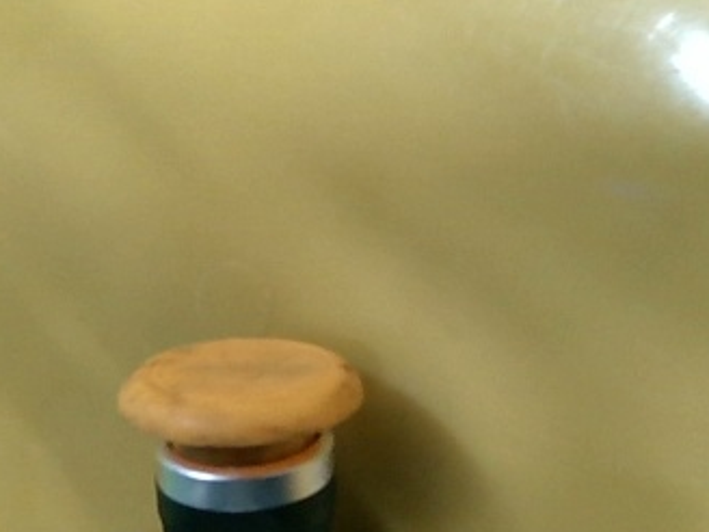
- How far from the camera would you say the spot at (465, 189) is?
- about 14.2 centimetres
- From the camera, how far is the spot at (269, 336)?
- about 15.8 centimetres
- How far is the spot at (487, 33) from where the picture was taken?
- about 13.8 centimetres
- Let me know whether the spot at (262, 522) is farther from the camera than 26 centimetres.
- no
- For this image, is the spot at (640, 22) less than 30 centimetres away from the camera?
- yes
